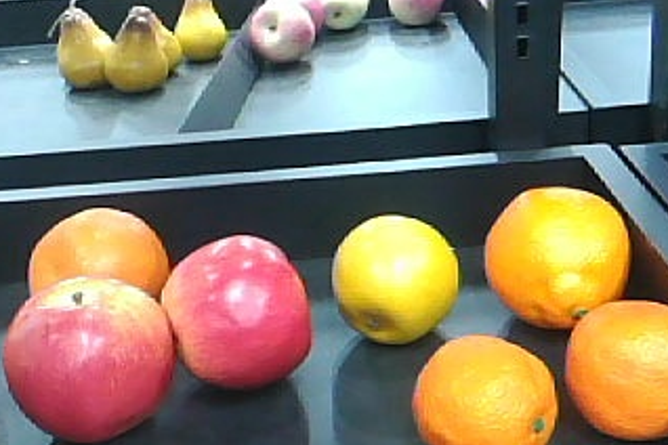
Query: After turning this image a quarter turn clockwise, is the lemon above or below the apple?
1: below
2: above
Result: 1
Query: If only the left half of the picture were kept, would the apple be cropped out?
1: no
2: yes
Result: 1
